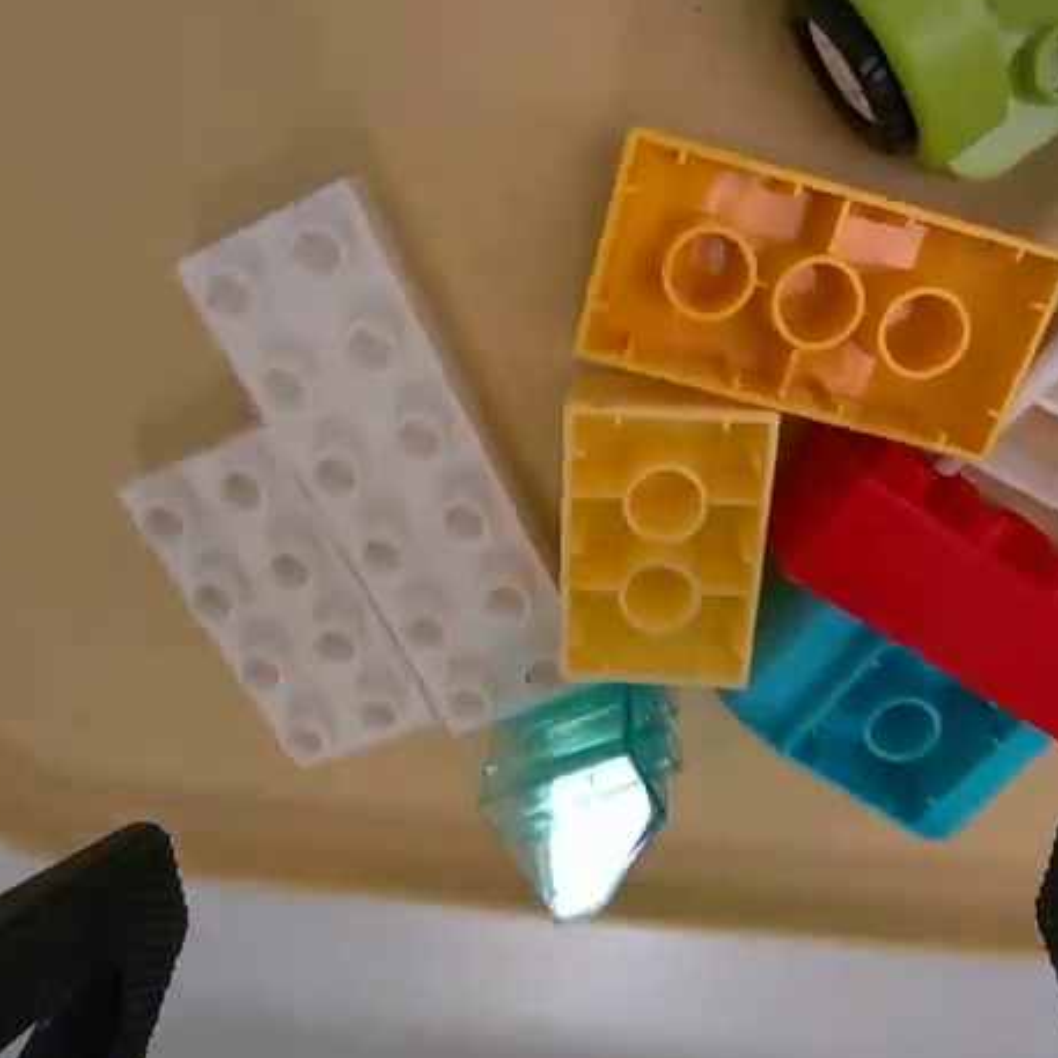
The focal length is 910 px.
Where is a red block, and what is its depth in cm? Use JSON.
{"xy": [901, 545], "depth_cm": 14.1}
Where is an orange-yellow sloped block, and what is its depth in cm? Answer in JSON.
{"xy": [753, 281], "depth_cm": 13.2}
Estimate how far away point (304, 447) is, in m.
0.16
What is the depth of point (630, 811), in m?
0.17
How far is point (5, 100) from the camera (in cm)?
14.7
